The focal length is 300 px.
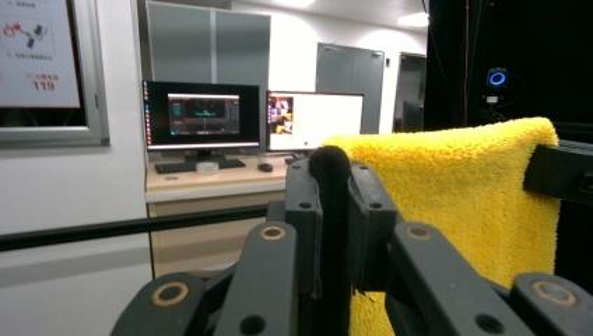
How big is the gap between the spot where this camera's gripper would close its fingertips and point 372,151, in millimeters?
23

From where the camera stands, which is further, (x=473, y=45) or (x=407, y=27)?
(x=407, y=27)

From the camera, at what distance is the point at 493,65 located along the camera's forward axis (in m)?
1.379

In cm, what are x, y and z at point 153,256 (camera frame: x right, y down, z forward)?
(-61.7, 38.0, 129.6)

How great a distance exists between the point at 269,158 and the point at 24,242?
3.796 ft

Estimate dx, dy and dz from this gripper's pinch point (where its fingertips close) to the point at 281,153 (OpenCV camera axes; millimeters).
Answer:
(-101, -98, 1722)

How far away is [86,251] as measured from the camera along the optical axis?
115.6cm

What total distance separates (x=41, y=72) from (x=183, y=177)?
61.0 centimetres

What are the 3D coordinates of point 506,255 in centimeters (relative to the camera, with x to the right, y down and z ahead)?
(10.9, 4.5, 15.7)

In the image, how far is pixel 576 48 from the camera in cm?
114.9

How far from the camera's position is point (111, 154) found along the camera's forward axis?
1119 mm

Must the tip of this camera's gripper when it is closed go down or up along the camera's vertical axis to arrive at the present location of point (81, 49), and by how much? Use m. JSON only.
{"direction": "up", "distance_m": 0.405}

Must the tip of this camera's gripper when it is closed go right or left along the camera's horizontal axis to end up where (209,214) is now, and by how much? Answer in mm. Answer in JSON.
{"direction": "left", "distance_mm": 304}

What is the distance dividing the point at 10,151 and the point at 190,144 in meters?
0.750

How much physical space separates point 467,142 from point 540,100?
1.500 meters

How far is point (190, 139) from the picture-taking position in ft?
5.360

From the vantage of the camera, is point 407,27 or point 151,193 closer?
point 151,193

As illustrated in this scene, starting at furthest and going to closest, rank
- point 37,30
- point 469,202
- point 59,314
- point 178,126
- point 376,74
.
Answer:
1. point 376,74
2. point 178,126
3. point 59,314
4. point 37,30
5. point 469,202

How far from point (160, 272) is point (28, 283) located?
1.442 ft

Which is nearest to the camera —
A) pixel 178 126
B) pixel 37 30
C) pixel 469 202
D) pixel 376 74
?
pixel 469 202

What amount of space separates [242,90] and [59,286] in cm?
120.4

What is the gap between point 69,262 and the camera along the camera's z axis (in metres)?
1.138

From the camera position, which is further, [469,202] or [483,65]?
[483,65]

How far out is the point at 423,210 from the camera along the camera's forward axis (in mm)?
139

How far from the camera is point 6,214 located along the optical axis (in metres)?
1.017

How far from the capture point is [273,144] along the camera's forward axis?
1.805m

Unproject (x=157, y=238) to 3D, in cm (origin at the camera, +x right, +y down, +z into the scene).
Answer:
(-59.7, 30.1, 129.2)
